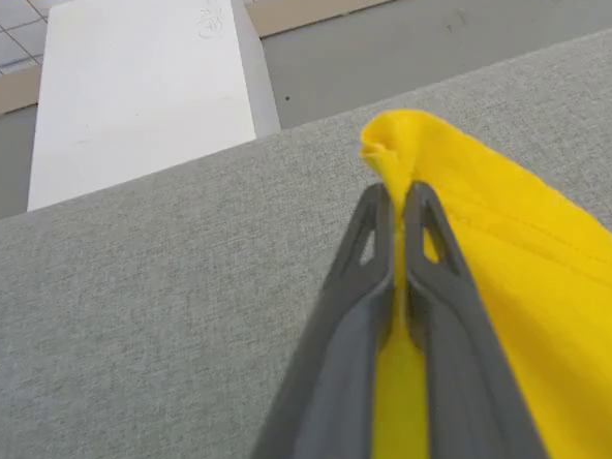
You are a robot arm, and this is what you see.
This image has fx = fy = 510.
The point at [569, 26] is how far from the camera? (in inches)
24.7

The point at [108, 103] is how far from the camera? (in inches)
21.4

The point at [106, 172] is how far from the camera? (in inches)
19.9

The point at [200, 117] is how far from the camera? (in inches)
19.8

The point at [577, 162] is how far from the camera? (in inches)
6.6

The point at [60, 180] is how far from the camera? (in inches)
20.3

